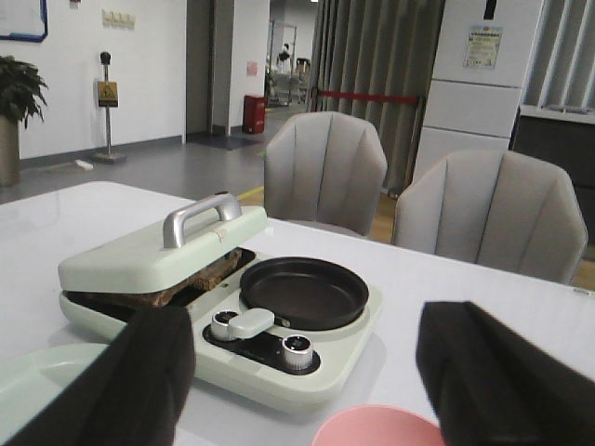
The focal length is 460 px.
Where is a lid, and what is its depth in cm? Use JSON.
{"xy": [133, 264], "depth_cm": 48.6}
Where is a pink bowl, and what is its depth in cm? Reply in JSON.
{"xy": [366, 425], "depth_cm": 40.6}
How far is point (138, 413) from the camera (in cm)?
7.4
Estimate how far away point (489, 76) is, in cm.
296.4
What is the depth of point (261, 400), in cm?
44.5
